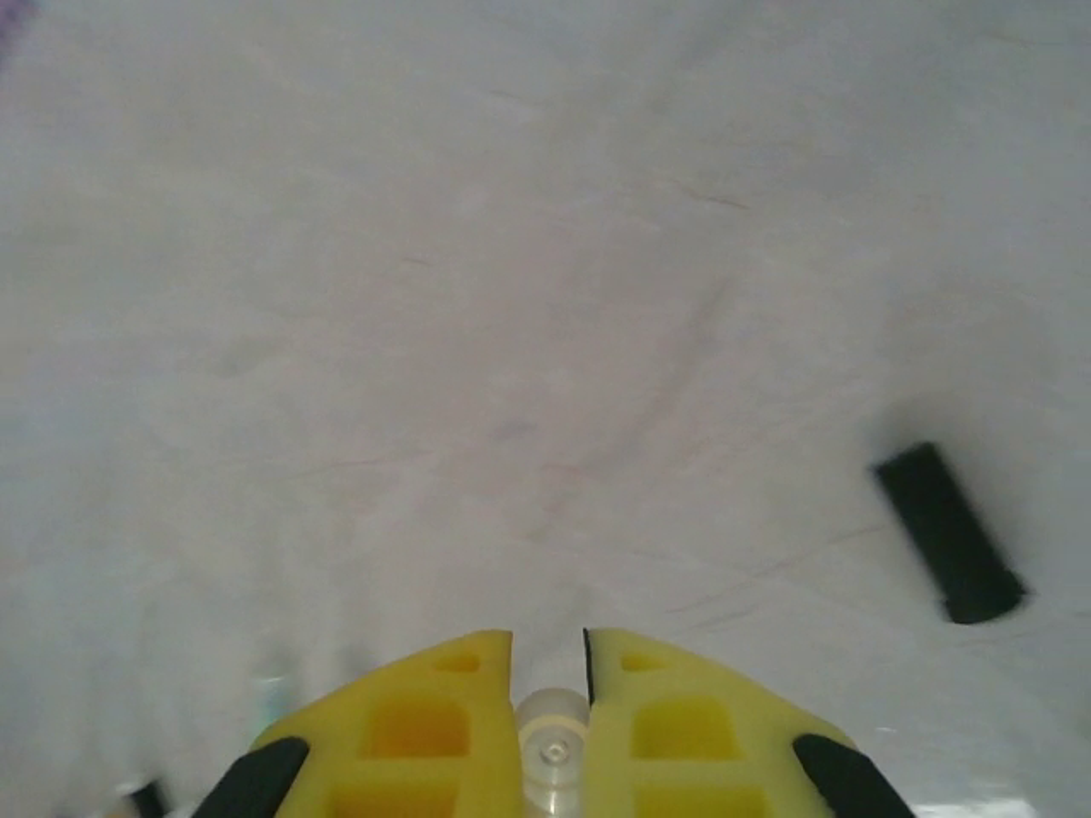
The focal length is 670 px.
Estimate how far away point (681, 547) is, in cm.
18.5
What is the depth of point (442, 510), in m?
0.22
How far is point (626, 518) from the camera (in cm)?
19.1
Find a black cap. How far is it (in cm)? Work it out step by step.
Location: (950, 534)
Opposite edges: (902, 451), (995, 618)
Apparent size = sqrt((995 - 902)^2 + (618 - 451)^2) = 191 px
Real size ≈ 3.9 cm
Depth = focal length * real size / apparent size = 670 * 3.9 / 191 = 13.7 cm
